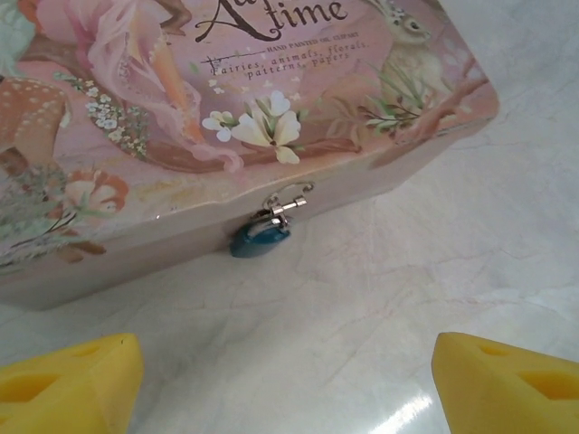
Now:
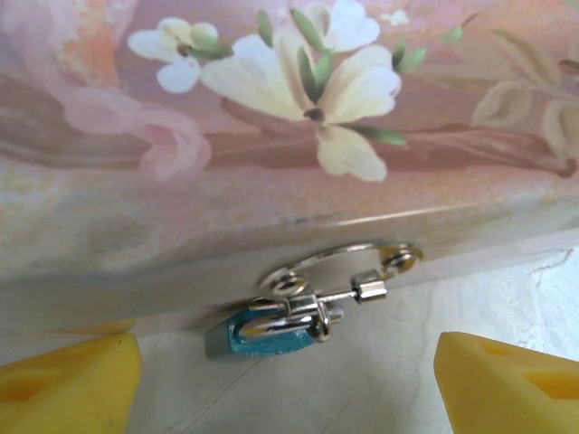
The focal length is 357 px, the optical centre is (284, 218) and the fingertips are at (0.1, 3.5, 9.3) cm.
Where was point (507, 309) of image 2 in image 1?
[355, 217]
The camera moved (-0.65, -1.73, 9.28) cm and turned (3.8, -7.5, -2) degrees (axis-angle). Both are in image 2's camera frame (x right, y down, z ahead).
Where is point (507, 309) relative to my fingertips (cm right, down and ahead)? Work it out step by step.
In image 1: (355, 217)
Lens distortion: small
Corrected for the turn = (355, 217) rotated by (-3.8, 7.5, 2) degrees = (405, 245)
Parallax in x = 405 - 507 = -102 px
Pixels from centre = 405 - 284 = 121 px
Depth = (focal length * move right - pixels from centre * move ahead) / parallax = (357 * (-0.65) - 121 * 9.28) / (-102) = (-232.05 - 1122.88) / (-102) = -1354.93 / (-102) = 13.3 cm
Right of the camera: about 8.5 cm
Down from the camera: about 3.4 cm
From the fingertips = (right, down, depth) - fingertips = (8.5, 3.4, 13.3) - (0.1, 3.5, 9.3) = (8.4, -0.1, 4.0) cm
Between the fingers? no
